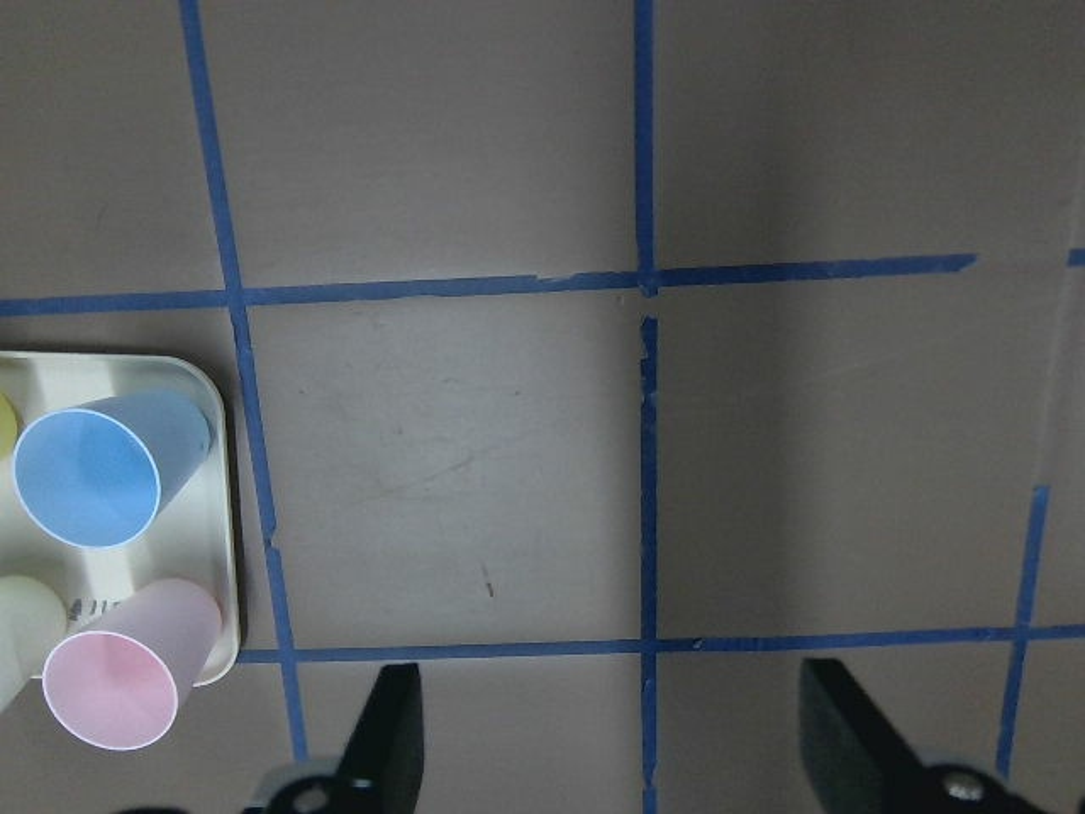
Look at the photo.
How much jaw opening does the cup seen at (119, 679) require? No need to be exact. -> 7 centimetres
